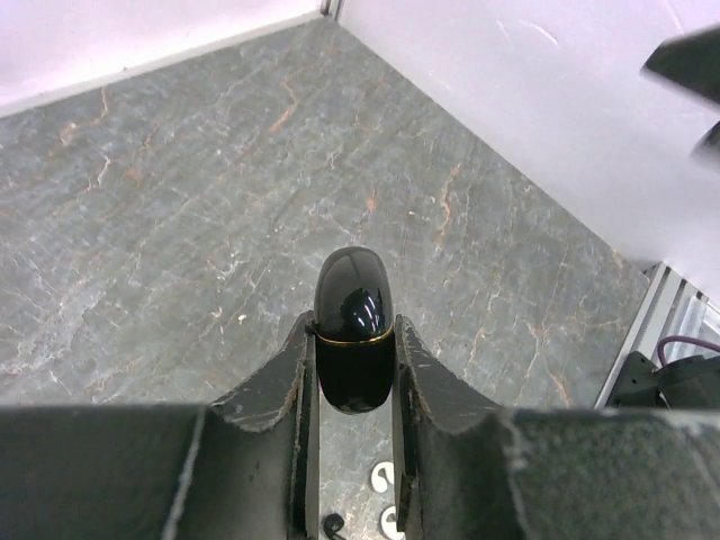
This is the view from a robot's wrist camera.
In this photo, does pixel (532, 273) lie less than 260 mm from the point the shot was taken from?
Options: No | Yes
No
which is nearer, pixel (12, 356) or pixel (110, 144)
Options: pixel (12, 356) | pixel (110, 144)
pixel (12, 356)
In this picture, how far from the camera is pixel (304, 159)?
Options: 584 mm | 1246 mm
584 mm
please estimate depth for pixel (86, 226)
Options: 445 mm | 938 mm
445 mm
